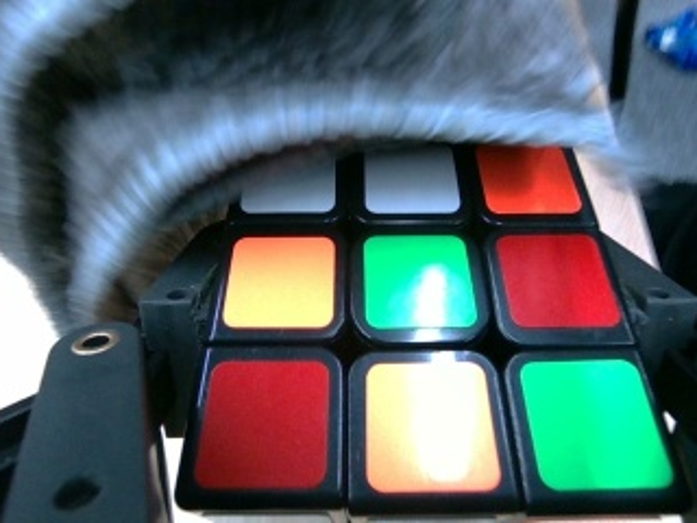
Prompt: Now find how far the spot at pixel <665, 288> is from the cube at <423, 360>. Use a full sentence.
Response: The cube at <423, 360> and the spot at pixel <665, 288> sit about 1.7 inches from each other.

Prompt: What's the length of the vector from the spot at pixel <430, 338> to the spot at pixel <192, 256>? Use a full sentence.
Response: The segment joining the spot at pixel <430, 338> and the spot at pixel <192, 256> has a length of 1.7 inches.

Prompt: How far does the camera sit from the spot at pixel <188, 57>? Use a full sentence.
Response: Along the camera's viewing axis, the spot at pixel <188, 57> is 3.3 inches out.

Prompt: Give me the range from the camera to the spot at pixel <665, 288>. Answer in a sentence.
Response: The distance between the camera and the spot at pixel <665, 288> comes out to 2.9 inches.

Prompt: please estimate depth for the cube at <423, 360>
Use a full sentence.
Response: Along the camera's viewing axis, the cube at <423, 360> is 2.7 inches out.

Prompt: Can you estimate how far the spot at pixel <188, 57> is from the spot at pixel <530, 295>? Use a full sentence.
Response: The 3D distance between the spot at pixel <530, 295> and the spot at pixel <188, 57> comes to 2.8 inches.

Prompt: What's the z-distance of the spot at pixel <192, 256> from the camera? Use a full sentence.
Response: The camera sees the spot at pixel <192, 256> at a depth of 3.4 inches.

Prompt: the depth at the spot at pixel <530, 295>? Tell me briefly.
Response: The depth of the spot at pixel <530, 295> is 2.9 inches.

